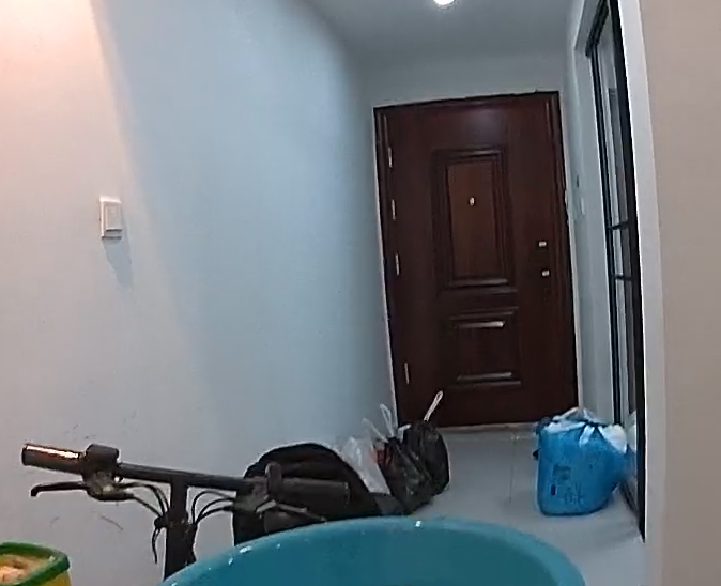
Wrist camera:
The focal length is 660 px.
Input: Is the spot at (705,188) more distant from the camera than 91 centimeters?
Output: yes
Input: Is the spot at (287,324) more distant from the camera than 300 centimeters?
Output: no
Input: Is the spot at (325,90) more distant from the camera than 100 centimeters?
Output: yes
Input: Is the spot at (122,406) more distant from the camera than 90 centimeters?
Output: yes
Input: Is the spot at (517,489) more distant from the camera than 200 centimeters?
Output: yes
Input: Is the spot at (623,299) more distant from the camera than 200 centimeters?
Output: yes
